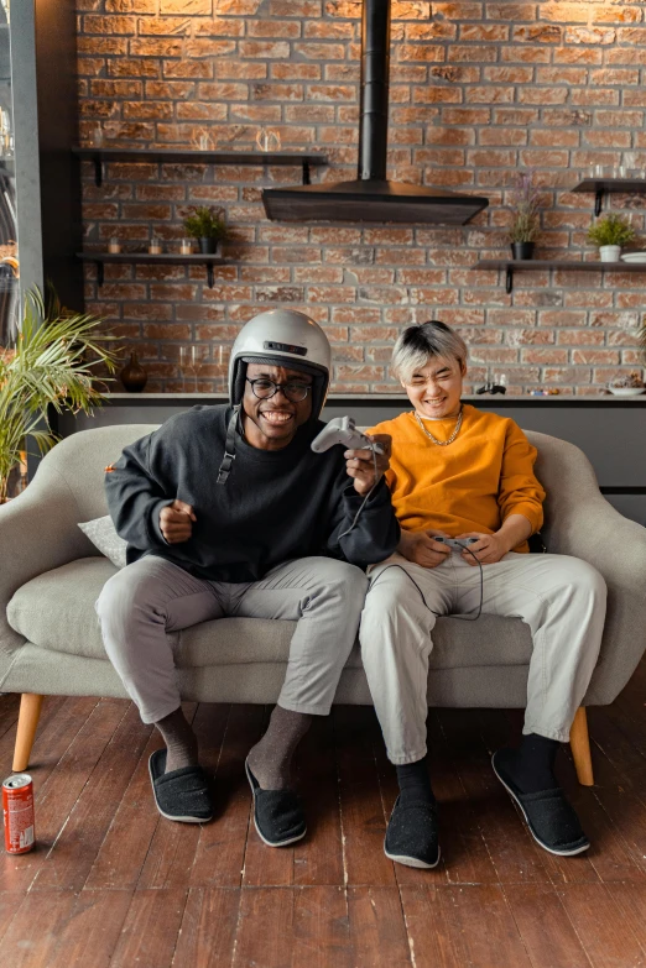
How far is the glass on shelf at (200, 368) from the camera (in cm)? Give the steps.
Endpoints: (198, 345), (198, 392)
Real span ≈ 22.0 cm
Apparent span = 392 - 345 = 47 px
Focal length ≈ 800 px
Distance from the camera = focal length × real span / apparent span = 800 × 22.0 / 47 = 374.5 cm
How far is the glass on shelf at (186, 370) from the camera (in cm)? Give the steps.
Endpoints: (185, 341), (188, 392)
Real span ≈ 24.2 cm
Apparent span = √((188 - 185)² + (392 - 341)²) = 51 px
Distance from the camera = focal length × real span / apparent span = 800 × 24.2 / 51 = 379.6 cm
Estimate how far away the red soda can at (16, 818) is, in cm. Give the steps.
Endpoints: (16, 774), (20, 854)
Real span ≈ 15.3 cm
Apparent span = √((20 - 16)² + (854 - 774)²) = 80 px
Distance from the camera = focal length × real span / apparent span = 800 × 15.3 / 80 = 153.0 cm
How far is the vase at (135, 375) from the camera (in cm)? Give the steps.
Endpoints: (133, 352), (133, 392)
Real span ≈ 18.1 cm
Apparent span = 392 - 352 = 40 px
Distance from the camera = focal length × real span / apparent span = 800 × 18.1 / 40 = 362.0 cm
